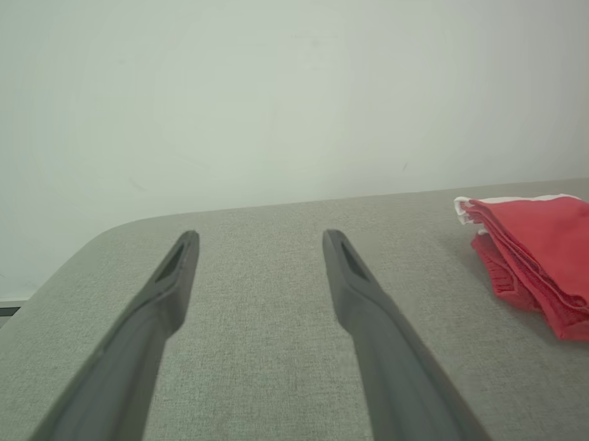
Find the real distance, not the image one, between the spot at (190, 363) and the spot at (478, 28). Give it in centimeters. 73.2 centimeters
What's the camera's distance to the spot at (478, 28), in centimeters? 61.0 centimeters
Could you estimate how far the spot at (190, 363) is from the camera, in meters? 0.242 meters
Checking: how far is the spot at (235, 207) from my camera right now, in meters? 0.709 meters
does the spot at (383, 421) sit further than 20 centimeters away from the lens no
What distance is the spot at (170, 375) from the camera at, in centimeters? 23.3 centimeters
